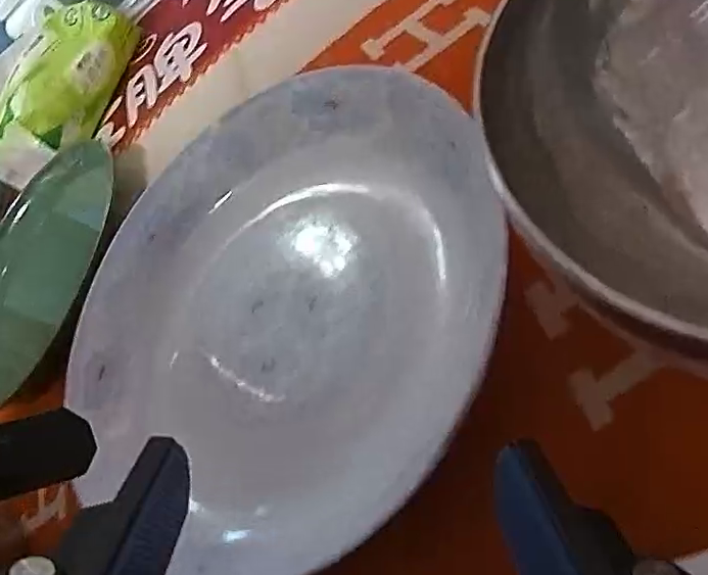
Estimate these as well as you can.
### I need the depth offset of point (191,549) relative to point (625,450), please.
by 37 mm

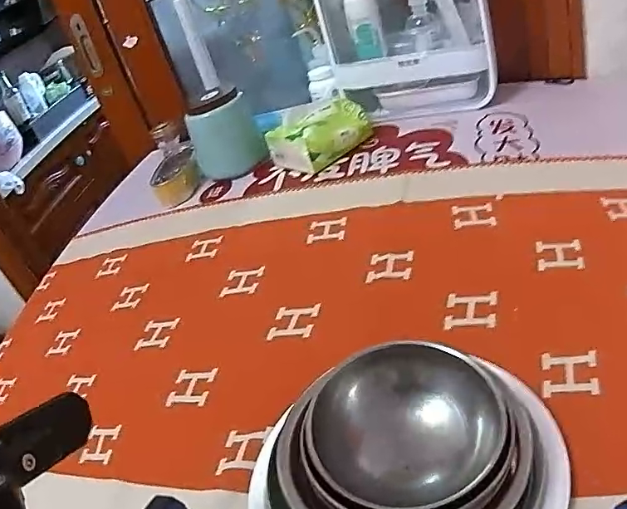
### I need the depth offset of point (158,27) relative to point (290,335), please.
by 455 mm

